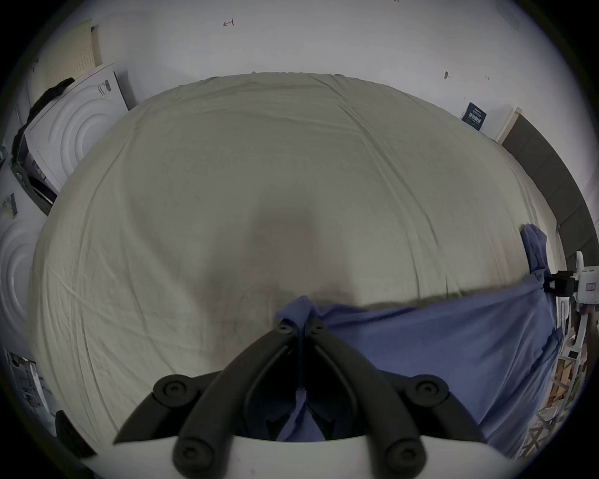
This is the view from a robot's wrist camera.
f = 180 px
Which is nearest the camera out of the spot at (412, 266) and the spot at (271, 149)? Answer: The spot at (412, 266)
Given the spot at (410, 202) and the spot at (323, 331), return the one closer to the camera. Answer: The spot at (323, 331)
For the spot at (229, 163) and the spot at (145, 281), whose distance to the camera is larger? Answer: The spot at (229, 163)
